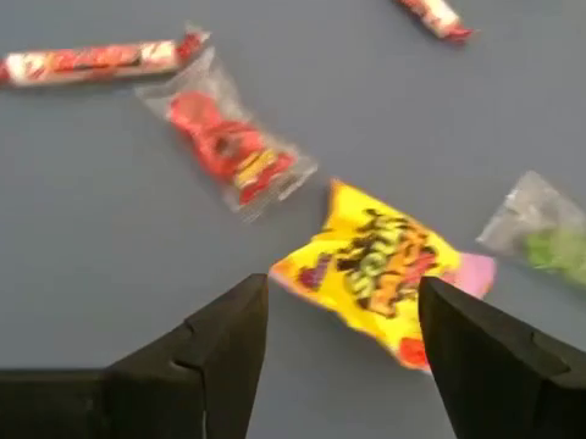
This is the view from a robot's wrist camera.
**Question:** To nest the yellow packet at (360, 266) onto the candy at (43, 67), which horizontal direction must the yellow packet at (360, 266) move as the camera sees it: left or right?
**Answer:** Left

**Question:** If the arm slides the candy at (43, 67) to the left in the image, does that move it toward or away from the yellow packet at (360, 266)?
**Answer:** Away from

